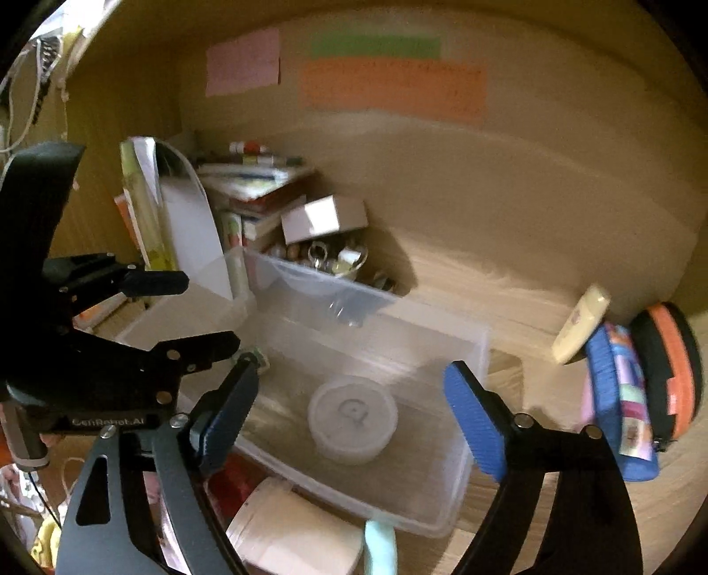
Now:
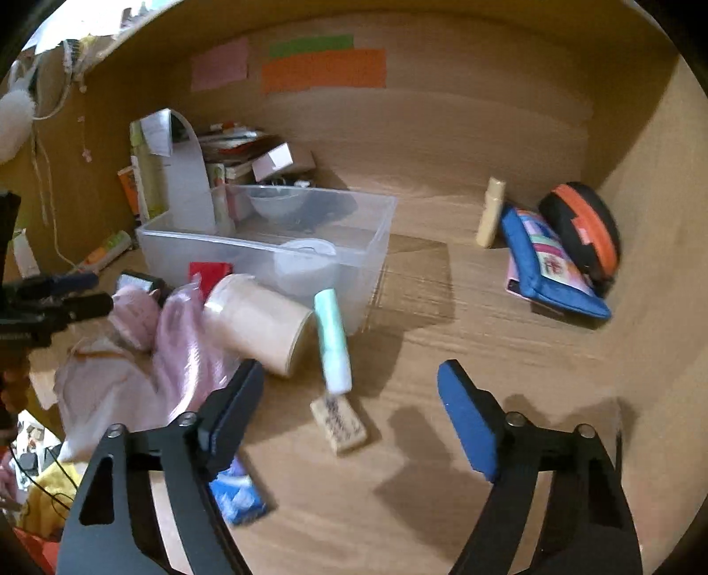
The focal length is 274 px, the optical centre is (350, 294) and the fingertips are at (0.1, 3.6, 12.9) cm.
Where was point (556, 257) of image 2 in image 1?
[638, 421]
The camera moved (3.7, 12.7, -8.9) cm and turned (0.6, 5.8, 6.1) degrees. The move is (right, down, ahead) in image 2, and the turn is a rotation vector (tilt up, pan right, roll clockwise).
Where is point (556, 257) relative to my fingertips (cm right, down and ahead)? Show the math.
Same point in image 1: (638, 421)
Lens distortion: too large to triangulate
Depth by eye ≈ 22.8 cm
Right of the camera ≈ 22.0 cm
Down from the camera ≈ -3.9 cm
Offset = (right, down, depth) − fingertips = (22.0, -3.9, 22.8) − (0.1, 3.6, 12.9) = (21.9, -7.5, 9.9) cm
Between the fingers? no
